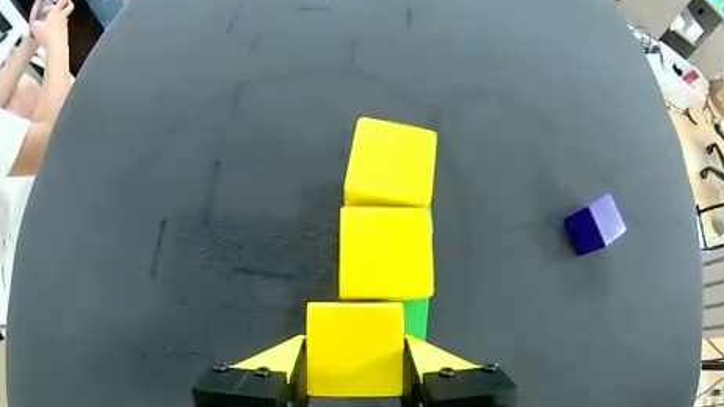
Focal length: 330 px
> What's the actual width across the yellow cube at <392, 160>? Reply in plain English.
Probably around 30 mm.
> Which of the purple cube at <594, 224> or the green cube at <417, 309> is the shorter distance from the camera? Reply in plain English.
The green cube.
